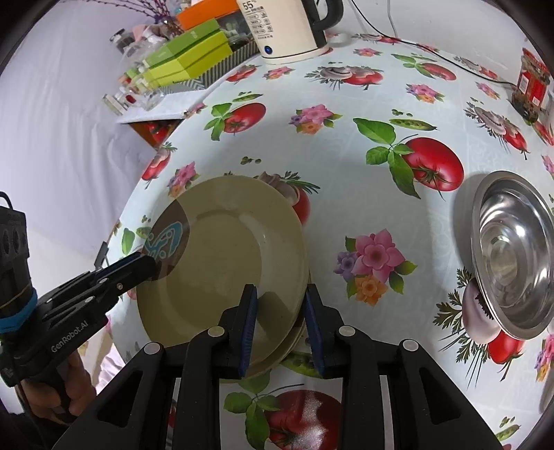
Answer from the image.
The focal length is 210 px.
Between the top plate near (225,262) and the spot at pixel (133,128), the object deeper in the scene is the spot at pixel (133,128).
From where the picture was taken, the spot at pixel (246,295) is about 0.108 metres away.
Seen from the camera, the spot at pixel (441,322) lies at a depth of 0.109 metres.
